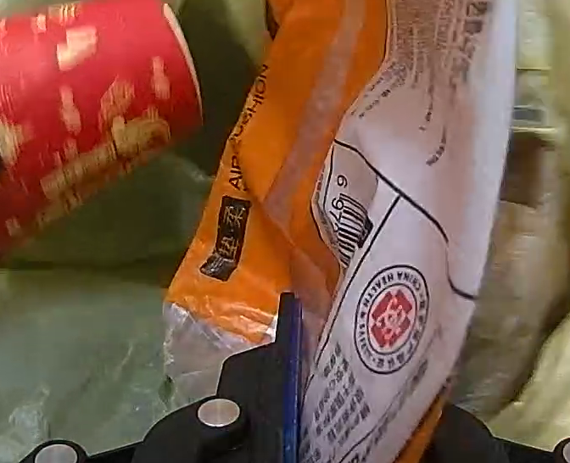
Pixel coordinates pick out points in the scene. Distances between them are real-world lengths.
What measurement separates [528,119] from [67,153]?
0.12 meters

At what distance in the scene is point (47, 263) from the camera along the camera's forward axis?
0.18 m

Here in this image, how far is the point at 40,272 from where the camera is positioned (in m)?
0.18

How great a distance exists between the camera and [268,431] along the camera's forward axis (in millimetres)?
75

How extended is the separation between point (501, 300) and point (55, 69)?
0.415 ft

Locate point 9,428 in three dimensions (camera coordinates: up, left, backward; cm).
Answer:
(-6.2, 8.4, -13.7)

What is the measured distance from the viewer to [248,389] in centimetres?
8.5

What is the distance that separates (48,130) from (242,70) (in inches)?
3.17

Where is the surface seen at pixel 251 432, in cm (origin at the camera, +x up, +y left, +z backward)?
(-3.1, 0.5, -7.6)

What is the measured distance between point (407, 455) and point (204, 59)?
0.17 metres

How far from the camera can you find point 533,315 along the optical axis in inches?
4.09

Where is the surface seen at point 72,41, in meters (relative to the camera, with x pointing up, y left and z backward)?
(0.052, 0.060, -0.132)

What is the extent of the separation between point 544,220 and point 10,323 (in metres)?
0.16

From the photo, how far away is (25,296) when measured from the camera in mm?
169

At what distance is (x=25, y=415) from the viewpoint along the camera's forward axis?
0.469 feet

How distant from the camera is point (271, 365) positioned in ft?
0.29

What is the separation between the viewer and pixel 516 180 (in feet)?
0.36
